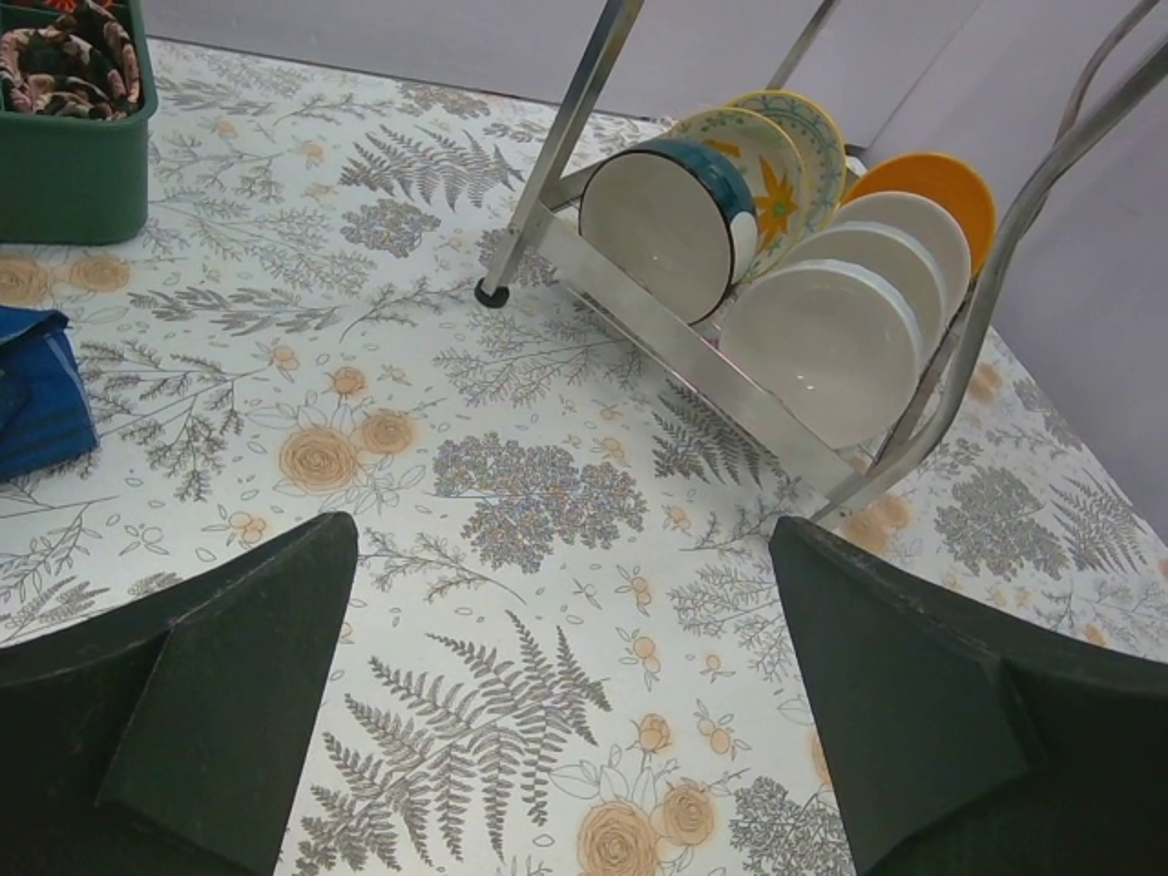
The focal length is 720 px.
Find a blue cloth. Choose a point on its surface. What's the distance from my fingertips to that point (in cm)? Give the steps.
Where the fingertips would meet: pixel (563, 531), depth ≈ 14.9 cm
Blue cloth: pixel (46, 424), depth ≈ 31.0 cm
Forward = object depth - fingertip depth = 31.0 - 14.9 = 16.1 cm
Right of the fingertips ≈ -22.8 cm
Down from the fingertips ≈ -2.7 cm
Total distance = sqrt(forward^2 + right^2 + down^2) = sqrt(16.1^2 + (-22.8)^2 + (-2.7)^2) = 28.0 cm
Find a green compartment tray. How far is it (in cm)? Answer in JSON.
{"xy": [70, 172], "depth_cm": 34.8}
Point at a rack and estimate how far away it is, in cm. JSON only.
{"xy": [537, 229], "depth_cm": 44.2}
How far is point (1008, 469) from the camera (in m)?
0.624
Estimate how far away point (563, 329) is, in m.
0.501
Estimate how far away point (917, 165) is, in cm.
57.6
